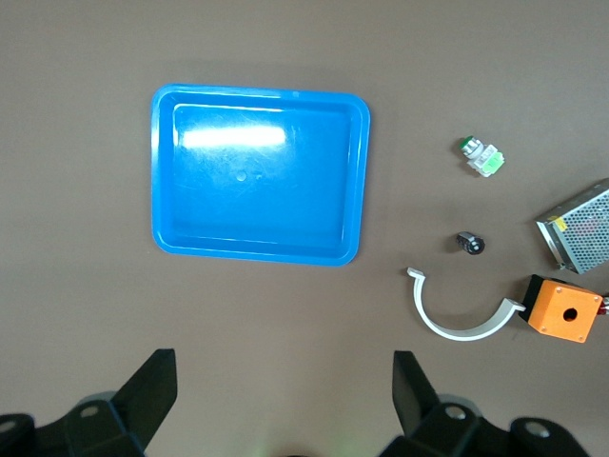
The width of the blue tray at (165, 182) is 33.4 centimeters.
